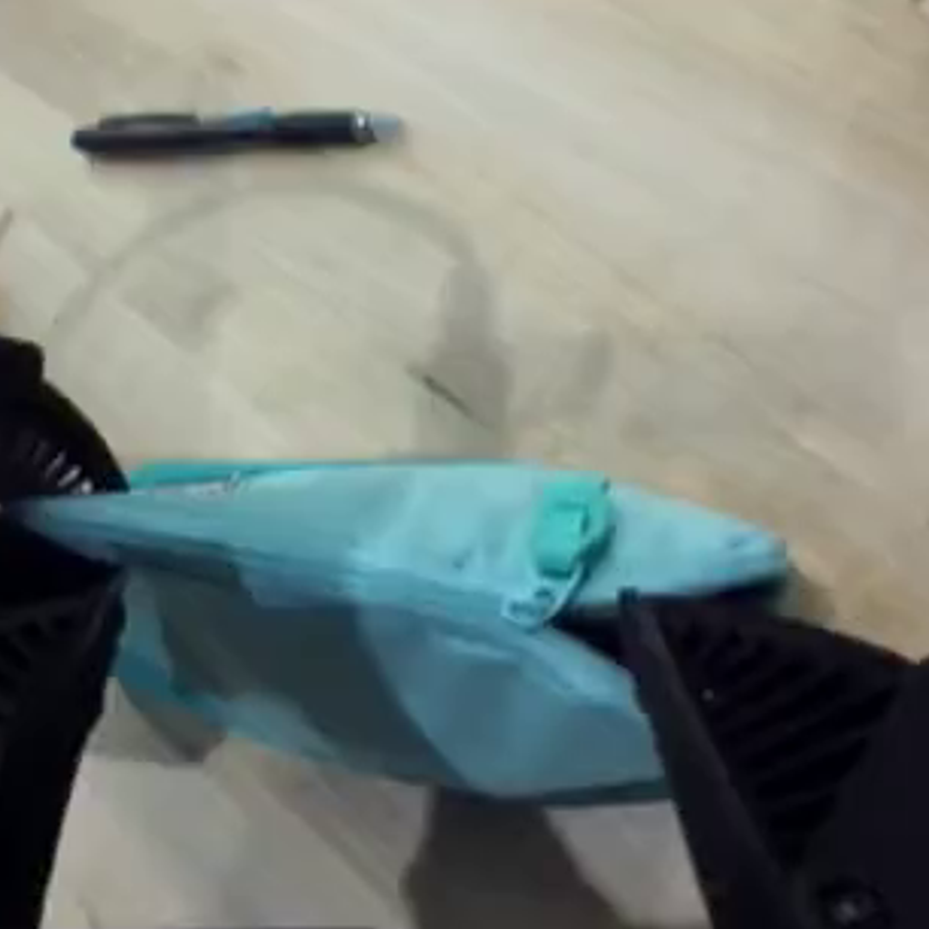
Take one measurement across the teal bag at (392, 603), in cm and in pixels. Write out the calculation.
Physical size ≈ 8.5 cm
Endpoints: (370, 770), (411, 463)
Size in pixels = √((411 − 370)² + (770 − 463)²) = 310 px
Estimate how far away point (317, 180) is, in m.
0.417
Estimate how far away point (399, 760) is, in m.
0.296
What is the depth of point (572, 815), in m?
0.325
